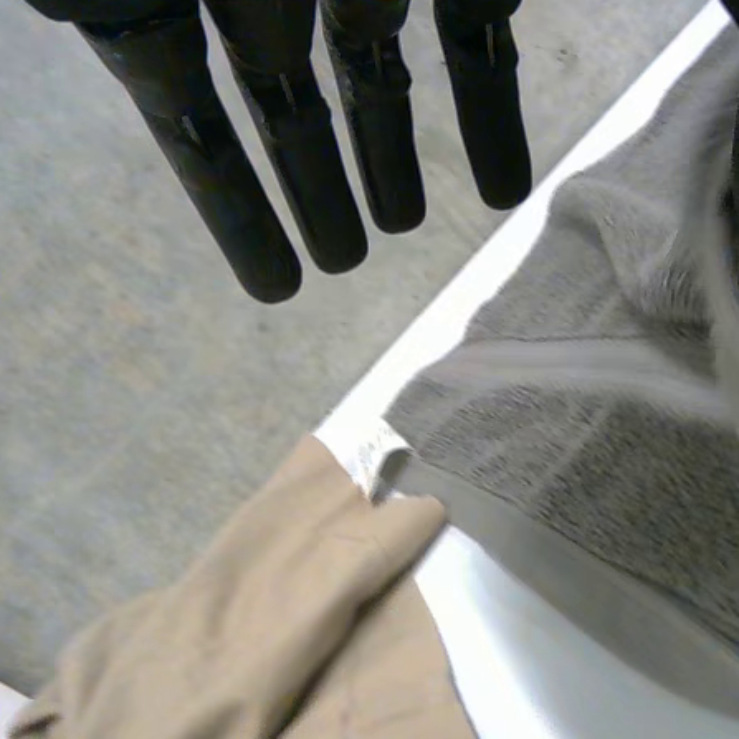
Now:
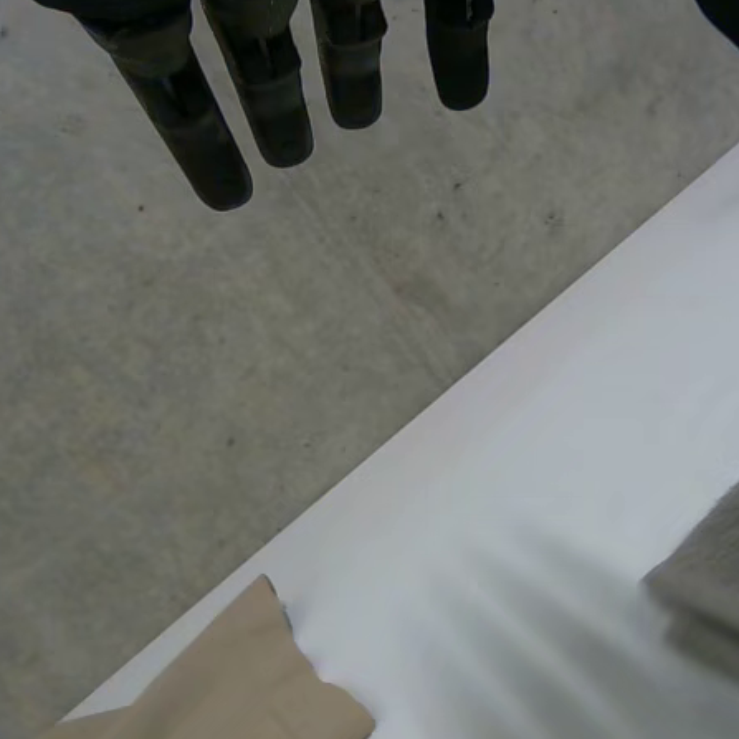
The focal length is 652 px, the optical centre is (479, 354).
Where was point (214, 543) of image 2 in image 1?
[264, 432]
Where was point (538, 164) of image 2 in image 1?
out of view
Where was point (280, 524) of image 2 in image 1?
[328, 407]
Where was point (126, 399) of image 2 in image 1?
[149, 293]
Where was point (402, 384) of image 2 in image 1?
[431, 249]
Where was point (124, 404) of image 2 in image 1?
[148, 298]
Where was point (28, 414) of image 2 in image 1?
[53, 318]
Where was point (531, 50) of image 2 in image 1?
out of view
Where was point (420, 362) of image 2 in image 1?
[447, 224]
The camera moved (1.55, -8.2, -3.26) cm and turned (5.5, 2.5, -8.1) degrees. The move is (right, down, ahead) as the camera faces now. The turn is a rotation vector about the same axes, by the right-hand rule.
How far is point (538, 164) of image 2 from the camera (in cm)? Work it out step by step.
Same point in image 1: out of view, so can't triangulate
Estimated depth ≈ 73.9 cm
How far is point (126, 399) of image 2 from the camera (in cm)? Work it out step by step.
Same point in image 1: (149, 293)
Lens distortion: small
Without the rotation = (149, 293) rotated by (-5.5, -2.5, 8.1) degrees = (123, 306)
Shift in y = 306 − 399 = -93 px
Pixels from centre = 306 − 354 = -48 px
Depth = (focal length × move down − pixels from centre × move ahead) ÷ shift = (652 × (-8.2) − (-48) × (-3.26)) ÷ (-93) = (-5346.4 − 156.48) ÷ (-93) = -5502.88 ÷ (-93) = 59.2 cm
